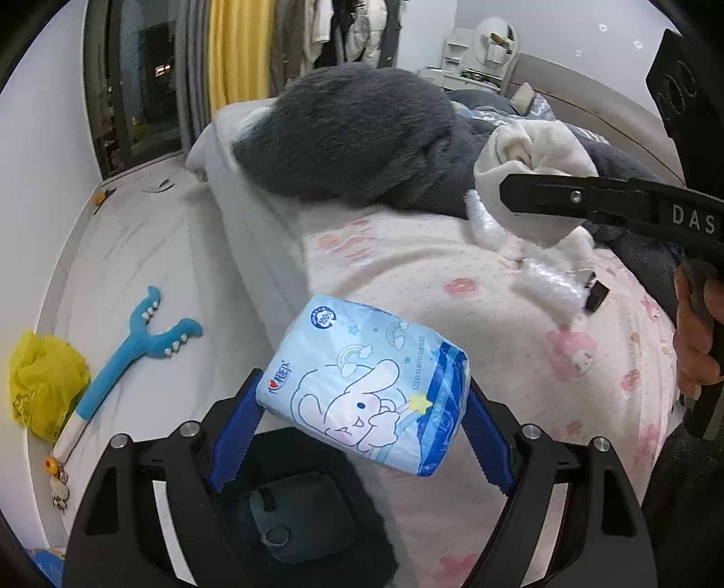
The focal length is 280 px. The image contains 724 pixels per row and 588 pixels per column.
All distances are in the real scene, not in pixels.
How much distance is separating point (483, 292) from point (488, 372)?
0.071 m

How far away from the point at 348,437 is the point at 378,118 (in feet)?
0.767

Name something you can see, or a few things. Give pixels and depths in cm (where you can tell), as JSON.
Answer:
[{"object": "blue tissue pack", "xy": [364, 385], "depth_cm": 9.5}, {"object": "crumpled yellow bag", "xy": [43, 379]}, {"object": "bed", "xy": [521, 362], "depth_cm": 16.3}, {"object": "dark container", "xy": [303, 515], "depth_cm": 39.9}, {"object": "blue back-scratcher", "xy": [135, 348], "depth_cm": 55.3}]

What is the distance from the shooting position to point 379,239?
23.0 cm

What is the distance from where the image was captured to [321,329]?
110mm

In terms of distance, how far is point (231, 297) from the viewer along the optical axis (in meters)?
0.746

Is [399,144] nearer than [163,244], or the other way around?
[399,144]

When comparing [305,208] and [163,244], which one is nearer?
[305,208]

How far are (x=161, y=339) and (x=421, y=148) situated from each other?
0.714 m

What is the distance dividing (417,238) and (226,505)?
47.8cm

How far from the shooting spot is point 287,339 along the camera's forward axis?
0.109 m

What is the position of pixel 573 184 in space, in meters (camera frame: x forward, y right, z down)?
(0.082, 0.088, -0.048)

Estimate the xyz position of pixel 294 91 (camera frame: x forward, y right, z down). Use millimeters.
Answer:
(183, -56, -178)

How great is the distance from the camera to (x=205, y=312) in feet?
2.303

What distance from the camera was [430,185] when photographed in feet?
0.833

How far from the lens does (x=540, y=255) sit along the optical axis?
0.218 m

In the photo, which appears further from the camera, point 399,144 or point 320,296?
point 399,144

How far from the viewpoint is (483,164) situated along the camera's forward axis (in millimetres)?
124
